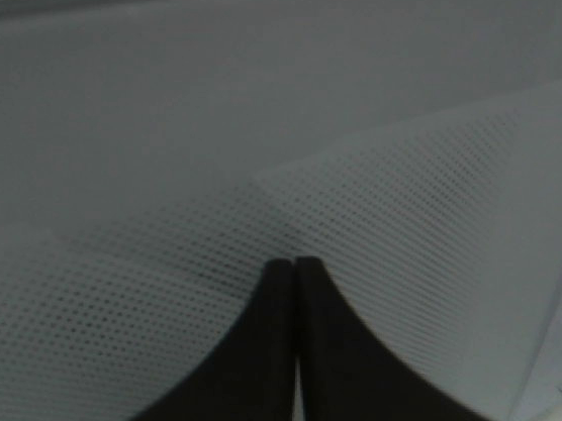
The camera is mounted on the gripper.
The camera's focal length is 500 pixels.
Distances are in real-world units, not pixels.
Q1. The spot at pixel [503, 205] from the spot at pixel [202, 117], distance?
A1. approximately 4.4 inches

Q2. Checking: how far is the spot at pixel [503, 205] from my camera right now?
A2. approximately 6.5 inches

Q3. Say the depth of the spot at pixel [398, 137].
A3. approximately 5.1 inches

